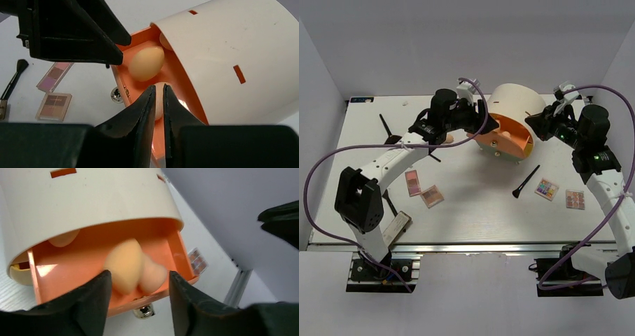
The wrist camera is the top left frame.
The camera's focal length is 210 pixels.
The sponge @ column 147, row 63 is located 14.1 cm from the end effector's fingertips.
The lateral shift required before the jaws line up with the drawer @ column 171, row 75 is 1.0 cm right.
Along the gripper's pointing direction, the drawer @ column 171, row 75 lies ahead of the fingertips by 10.7 cm.
